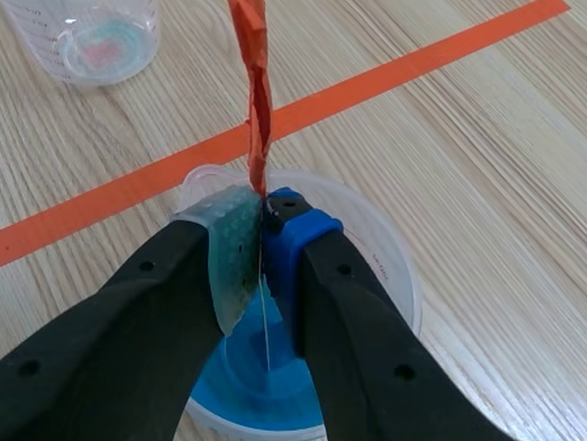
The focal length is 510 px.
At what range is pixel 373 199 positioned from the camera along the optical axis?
0.289 meters

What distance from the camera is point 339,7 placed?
1.173 feet

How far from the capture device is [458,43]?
0.349 m

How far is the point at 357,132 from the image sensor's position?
0.309 meters

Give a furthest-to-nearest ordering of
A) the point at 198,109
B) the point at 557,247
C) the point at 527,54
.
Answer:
the point at 527,54, the point at 198,109, the point at 557,247

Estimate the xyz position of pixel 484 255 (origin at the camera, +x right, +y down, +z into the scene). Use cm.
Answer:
(10.5, 1.9, 27.8)

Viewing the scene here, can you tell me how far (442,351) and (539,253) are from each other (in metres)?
0.083

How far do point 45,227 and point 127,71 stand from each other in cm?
10.5

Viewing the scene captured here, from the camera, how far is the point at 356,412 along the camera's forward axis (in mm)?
71

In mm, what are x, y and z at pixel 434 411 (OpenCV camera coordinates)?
(17, 23, 62)

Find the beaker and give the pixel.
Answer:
(387,266)

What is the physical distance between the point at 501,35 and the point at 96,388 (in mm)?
369

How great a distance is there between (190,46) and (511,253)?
0.235m

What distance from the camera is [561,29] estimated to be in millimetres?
363

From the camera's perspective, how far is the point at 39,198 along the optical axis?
27.6 cm

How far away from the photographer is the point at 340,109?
0.316 m

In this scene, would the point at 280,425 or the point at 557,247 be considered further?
the point at 557,247

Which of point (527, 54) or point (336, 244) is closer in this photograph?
point (336, 244)
